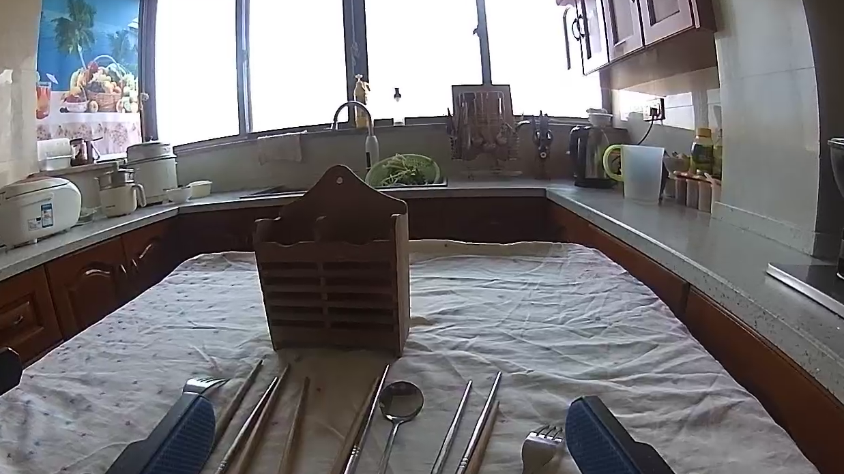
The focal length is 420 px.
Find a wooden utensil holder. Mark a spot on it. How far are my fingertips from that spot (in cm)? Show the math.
Where the fingertips would meet: at (391, 390), depth ≈ 12.9 cm
Wooden utensil holder: at (331, 260), depth ≈ 39.8 cm
Ahead = object depth - fingertip depth = 39.8 - 12.9 = 26.9 cm
Right of the fingertips ≈ -5.5 cm
Down from the fingertips ≈ -5.0 cm
Straight-line distance = √(ahead² + right² + down²) = √(26.9² + (-5.5)² + (-5.0)²) = 27.9 cm
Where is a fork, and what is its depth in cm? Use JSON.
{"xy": [544, 442], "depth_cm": 24.7}
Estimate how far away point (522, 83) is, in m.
1.924
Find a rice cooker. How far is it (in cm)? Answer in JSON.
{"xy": [32, 209], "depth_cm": 101.1}
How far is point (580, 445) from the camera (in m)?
0.096
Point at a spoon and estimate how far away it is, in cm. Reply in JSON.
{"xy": [400, 399], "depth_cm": 31.6}
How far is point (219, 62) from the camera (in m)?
2.097
